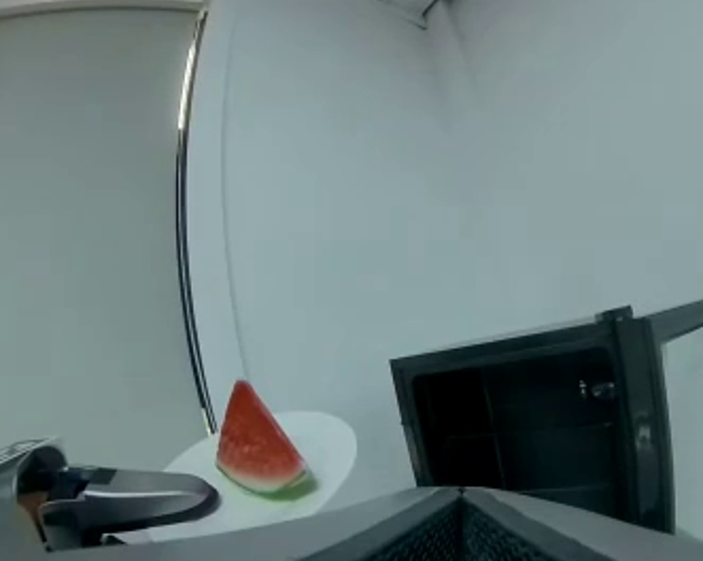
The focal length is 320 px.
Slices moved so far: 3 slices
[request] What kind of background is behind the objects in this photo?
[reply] The background is plain, pale walls or panels with a shiny metallic strip running down the left side.
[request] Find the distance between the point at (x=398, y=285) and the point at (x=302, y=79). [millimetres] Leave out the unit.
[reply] 797
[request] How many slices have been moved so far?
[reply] So far, 3 slices have been moved.
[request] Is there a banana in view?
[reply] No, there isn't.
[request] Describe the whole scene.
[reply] A red, triangular slice of watermelon with a green rind sits on a white plate, with a dark gripper finger reaching in from the left. To the right is an open, dark, box-like appliance or container. Behind them are plain, pale surfaces.
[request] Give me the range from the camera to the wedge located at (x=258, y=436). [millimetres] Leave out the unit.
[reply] 194
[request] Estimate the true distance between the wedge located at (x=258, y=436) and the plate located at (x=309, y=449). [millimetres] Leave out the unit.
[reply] 49
